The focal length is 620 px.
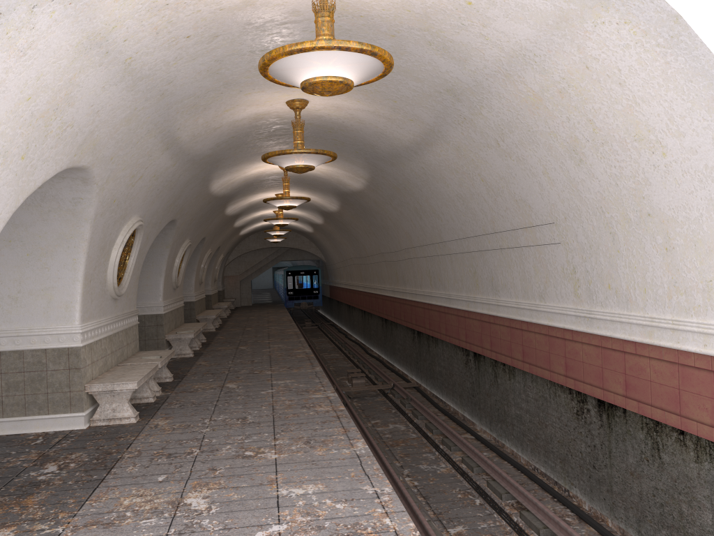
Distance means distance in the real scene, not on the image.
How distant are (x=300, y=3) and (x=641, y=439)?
5.06 meters

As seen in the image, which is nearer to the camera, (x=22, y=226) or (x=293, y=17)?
(x=293, y=17)

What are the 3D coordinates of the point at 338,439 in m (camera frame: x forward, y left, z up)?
(6.40, 0.19, -1.77)

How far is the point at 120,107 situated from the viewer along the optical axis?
18.6ft

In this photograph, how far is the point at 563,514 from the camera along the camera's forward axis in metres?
6.78

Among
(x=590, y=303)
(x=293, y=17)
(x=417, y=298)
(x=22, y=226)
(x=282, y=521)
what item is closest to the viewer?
(x=282, y=521)

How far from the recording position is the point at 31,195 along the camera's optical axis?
661 centimetres

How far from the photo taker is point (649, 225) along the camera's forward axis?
5269 millimetres

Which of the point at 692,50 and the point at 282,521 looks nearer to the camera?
the point at 692,50

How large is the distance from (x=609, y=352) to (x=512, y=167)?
2.31m

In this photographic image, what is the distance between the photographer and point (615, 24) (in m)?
4.18

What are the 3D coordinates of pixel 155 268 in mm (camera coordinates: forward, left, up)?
(13190, 4306, -7)

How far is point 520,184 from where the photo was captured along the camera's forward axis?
719 centimetres

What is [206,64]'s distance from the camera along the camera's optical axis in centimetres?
601

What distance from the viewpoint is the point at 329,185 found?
14969mm

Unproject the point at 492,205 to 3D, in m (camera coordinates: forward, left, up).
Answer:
(8.28, -1.82, 0.84)

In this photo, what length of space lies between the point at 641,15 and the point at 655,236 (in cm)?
199

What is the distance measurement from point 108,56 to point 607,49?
12.1ft

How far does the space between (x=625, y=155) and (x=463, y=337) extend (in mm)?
6090

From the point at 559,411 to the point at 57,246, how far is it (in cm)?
628

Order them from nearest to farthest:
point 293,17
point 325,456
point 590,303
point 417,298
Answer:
point 293,17, point 325,456, point 590,303, point 417,298

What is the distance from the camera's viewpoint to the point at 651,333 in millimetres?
5494

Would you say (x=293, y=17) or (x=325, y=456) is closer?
(x=293, y=17)
